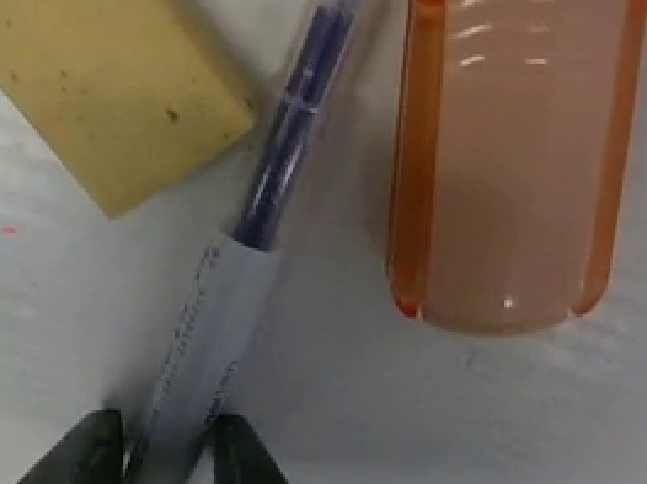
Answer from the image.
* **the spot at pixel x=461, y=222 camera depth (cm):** 11.8
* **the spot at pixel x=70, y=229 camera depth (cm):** 12.8
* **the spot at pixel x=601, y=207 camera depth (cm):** 11.8
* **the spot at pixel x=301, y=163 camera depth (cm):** 12.3
